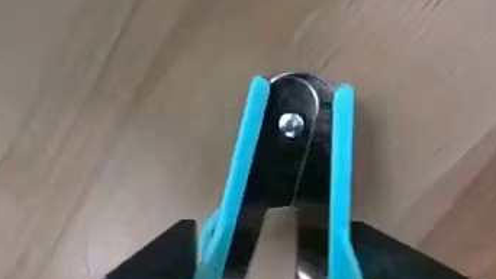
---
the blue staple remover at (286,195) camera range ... 9.7 cm.
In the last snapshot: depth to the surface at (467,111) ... 10.4 cm.
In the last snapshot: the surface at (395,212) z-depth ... 11.4 cm.
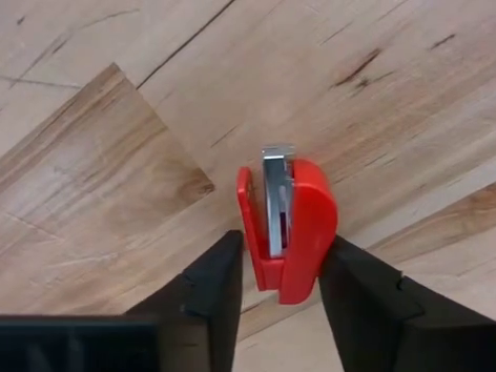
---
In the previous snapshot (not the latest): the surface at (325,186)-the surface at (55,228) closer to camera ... The surface at (325,186).
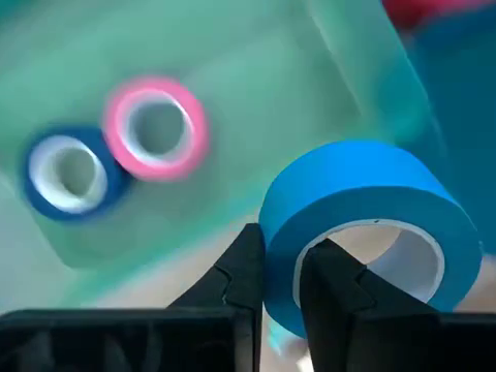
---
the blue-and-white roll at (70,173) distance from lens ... 22.1 cm.
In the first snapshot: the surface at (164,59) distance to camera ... 10.2 cm.
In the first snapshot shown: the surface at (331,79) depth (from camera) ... 10.2 cm.
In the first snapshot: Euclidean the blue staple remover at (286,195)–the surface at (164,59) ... 3.9 cm.
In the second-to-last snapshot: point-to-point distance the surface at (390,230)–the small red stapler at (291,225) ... 4.0 cm.
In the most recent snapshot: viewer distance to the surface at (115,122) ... 20.2 cm.
